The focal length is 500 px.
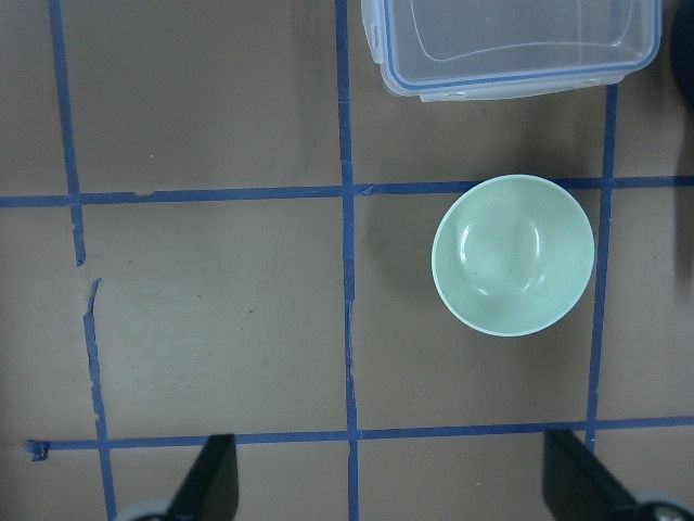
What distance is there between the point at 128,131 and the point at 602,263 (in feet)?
1.474

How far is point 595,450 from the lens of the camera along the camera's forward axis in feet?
1.668

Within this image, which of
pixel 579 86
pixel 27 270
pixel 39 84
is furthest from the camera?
pixel 27 270

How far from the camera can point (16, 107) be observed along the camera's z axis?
0.439m

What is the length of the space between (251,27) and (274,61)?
3.4 cm

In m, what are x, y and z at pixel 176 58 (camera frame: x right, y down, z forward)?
(-0.148, -0.176, 0.433)

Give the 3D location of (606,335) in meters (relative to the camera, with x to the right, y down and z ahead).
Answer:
(0.250, 0.071, 0.487)

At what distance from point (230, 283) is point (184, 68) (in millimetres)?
193

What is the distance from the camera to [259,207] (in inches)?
18.00

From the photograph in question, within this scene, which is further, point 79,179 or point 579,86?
point 79,179

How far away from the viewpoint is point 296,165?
1.480ft

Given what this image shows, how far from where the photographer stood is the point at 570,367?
1.616ft

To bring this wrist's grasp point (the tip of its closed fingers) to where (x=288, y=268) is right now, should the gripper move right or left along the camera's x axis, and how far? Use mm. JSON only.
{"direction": "left", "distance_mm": 67}

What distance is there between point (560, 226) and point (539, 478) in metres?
0.263

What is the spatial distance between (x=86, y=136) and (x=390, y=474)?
0.431 m

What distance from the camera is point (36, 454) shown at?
0.493 m

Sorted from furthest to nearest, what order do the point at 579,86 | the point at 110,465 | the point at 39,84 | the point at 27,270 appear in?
1. the point at 110,465
2. the point at 27,270
3. the point at 39,84
4. the point at 579,86

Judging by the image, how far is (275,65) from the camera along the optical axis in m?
0.435

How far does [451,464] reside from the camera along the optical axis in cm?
50.8

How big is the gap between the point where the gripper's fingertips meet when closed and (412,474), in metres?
0.387

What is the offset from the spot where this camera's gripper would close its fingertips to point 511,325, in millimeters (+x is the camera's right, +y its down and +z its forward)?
(130, -3, 278)

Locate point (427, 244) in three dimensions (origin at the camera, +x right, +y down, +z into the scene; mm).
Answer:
(74, -16, 467)

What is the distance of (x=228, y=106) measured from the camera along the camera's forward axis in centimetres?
44.1

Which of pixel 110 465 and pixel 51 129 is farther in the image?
pixel 110 465

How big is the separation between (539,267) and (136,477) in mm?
441

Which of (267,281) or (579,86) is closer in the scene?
(579,86)

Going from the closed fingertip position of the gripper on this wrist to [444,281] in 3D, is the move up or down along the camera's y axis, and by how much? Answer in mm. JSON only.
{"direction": "up", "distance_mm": 41}
